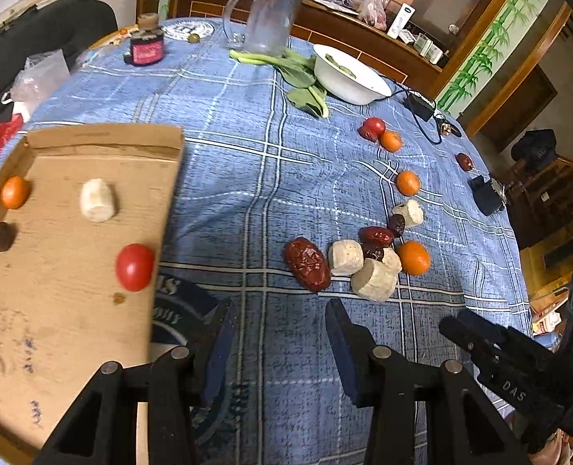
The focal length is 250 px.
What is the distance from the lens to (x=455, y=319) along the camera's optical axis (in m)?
0.162

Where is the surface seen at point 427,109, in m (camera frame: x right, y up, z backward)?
(0.321, 0.281, -0.445)

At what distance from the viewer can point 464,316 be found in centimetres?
18.8

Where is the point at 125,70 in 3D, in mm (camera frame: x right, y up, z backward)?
(-250, 258, -263)

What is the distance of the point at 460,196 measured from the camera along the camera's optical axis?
1.178ft

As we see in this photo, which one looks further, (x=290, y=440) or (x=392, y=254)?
(x=392, y=254)

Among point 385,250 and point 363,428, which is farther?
point 385,250

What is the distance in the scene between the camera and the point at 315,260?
184 millimetres

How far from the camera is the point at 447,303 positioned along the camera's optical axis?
23.6cm

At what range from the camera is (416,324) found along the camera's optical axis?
0.695ft

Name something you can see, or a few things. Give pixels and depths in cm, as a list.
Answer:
- cardboard tray (102, 140): 17.5 cm

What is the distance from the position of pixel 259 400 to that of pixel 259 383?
0.013 metres

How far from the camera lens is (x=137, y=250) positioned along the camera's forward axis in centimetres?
14.0

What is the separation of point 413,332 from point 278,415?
0.495ft

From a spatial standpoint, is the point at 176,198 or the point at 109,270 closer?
the point at 109,270

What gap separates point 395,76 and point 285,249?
0.937 meters

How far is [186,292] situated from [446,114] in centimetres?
77.7

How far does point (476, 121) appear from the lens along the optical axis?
75.7 centimetres
